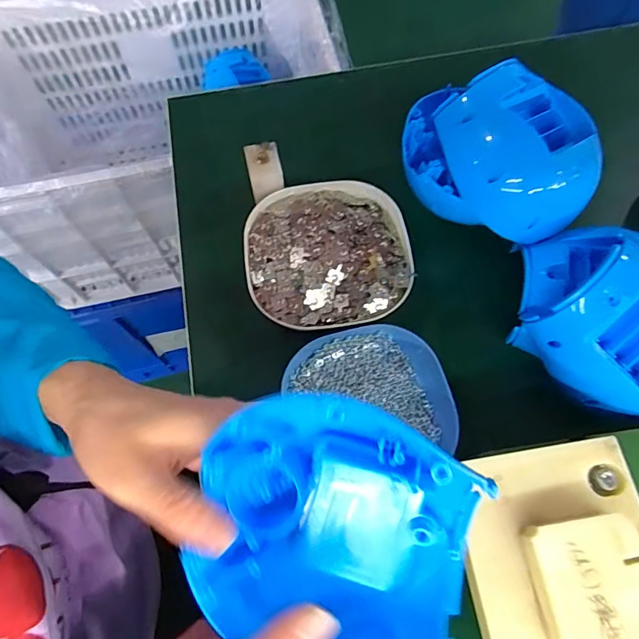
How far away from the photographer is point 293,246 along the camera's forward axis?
40.9cm

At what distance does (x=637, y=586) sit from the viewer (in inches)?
9.62

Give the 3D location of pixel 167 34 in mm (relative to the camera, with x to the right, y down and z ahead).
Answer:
(-248, -466, 752)

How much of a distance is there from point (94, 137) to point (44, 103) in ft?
0.312

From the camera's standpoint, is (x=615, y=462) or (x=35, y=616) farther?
(x=615, y=462)

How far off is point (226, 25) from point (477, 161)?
2.005ft

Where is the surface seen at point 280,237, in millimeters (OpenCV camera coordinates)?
(-35, -74, 412)

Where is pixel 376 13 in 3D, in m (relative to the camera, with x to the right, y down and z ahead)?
(0.220, -1.178, 1.773)

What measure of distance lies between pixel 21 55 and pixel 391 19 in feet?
4.830

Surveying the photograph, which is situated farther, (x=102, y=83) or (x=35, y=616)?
(x=102, y=83)

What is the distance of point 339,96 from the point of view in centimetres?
50.7

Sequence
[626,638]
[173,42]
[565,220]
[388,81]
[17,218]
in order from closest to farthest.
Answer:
[626,638], [565,220], [388,81], [17,218], [173,42]

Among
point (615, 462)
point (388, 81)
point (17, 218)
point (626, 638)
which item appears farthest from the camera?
point (17, 218)

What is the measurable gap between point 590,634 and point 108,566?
35.6 cm

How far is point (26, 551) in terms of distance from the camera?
26.9 centimetres

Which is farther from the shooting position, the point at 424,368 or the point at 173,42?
the point at 173,42

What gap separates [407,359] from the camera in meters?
0.387

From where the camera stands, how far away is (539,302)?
35.9 centimetres

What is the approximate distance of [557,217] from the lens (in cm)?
37.4

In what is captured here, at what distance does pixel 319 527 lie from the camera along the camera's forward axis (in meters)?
0.253

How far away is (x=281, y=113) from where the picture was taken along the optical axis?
1.657ft

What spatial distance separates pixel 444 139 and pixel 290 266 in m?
0.162

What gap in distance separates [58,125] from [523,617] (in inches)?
39.34
